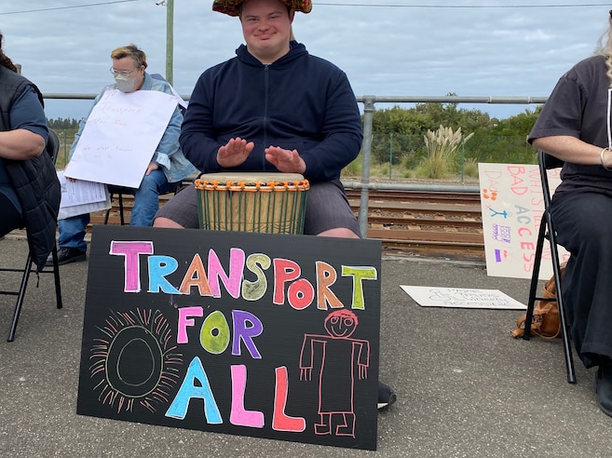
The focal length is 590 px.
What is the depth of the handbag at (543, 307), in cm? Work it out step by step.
Opposite edges: (551, 277), (551, 339)
Actual span: about 30.7 cm
Apparent span = 339 - 277 = 62 px
Depth = focal length * actual span / apparent span = 590 * 30.7 / 62 = 292.1 cm
